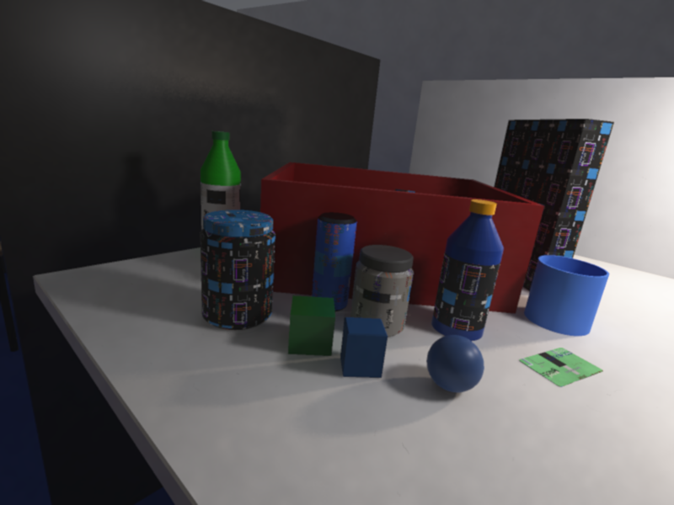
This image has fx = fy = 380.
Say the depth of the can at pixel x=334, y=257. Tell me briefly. The distance from the camera to the can at pixel x=334, y=257 is 0.504 m.
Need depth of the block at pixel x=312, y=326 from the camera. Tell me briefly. From the lens, the block at pixel x=312, y=326 is about 0.416 m away.
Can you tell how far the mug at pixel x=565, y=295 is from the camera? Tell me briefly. The estimated depth of the mug at pixel x=565, y=295 from the camera is 0.519 m.
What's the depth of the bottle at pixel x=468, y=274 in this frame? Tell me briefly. Seen from the camera, the bottle at pixel x=468, y=274 lies at a depth of 0.464 m.
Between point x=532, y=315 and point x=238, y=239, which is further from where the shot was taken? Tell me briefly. Between point x=238, y=239 and point x=532, y=315, the one lying at greater depth is point x=532, y=315.
